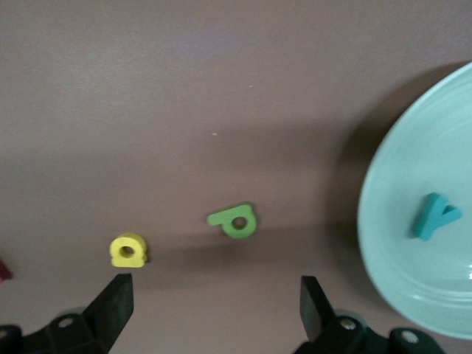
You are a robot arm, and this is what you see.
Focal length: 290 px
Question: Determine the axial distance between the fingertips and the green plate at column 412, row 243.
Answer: About 1.7 inches

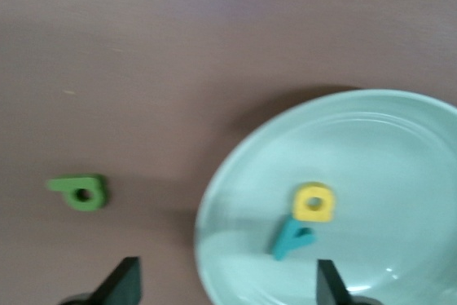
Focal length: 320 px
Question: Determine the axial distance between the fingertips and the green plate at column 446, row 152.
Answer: About 1.4 inches

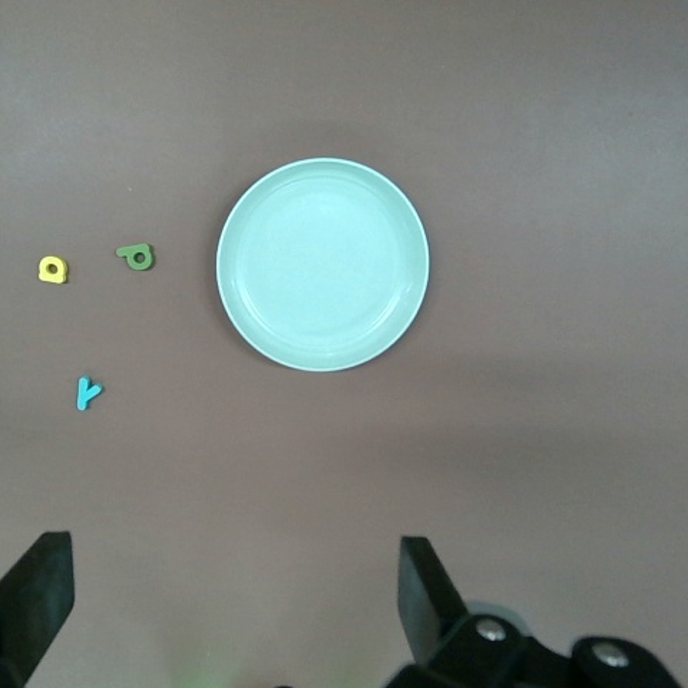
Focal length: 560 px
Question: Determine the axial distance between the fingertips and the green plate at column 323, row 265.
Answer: About 15.3 inches

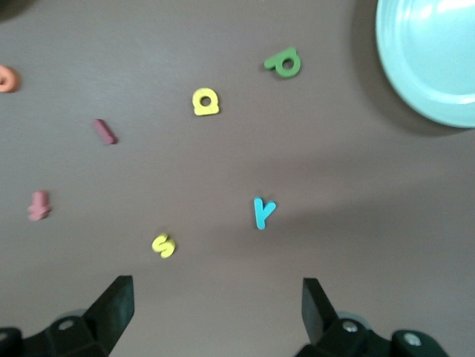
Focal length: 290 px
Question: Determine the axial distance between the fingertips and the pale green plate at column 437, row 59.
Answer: About 5.0 inches

